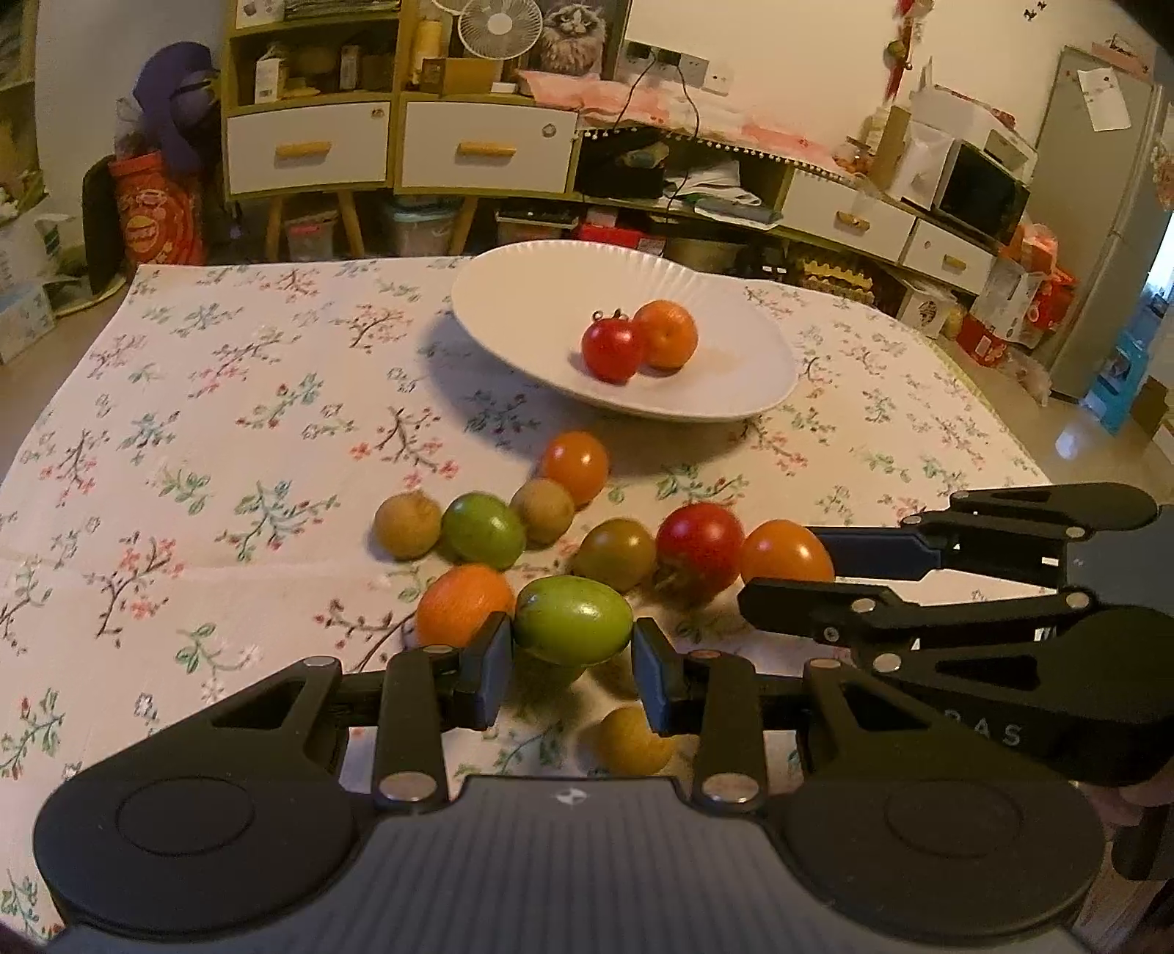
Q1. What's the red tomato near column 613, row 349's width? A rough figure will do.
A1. 37 mm

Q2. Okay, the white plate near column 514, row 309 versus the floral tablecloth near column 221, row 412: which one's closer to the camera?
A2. The floral tablecloth

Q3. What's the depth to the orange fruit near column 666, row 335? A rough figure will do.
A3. 309 mm

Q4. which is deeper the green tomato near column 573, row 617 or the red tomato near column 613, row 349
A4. The red tomato

